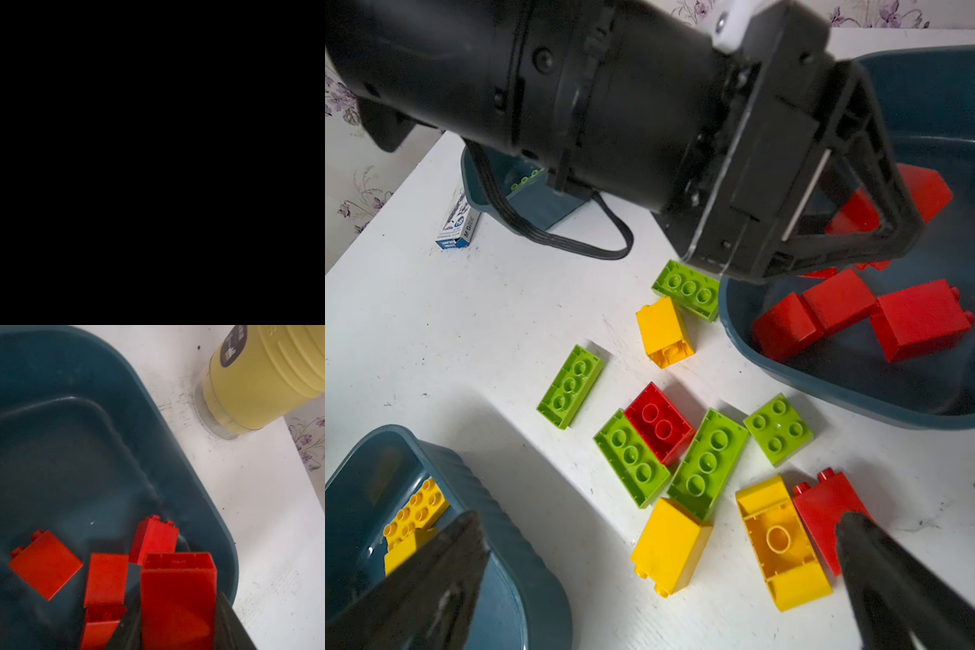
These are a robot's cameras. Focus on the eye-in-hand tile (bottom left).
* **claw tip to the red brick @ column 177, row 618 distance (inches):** 0.5
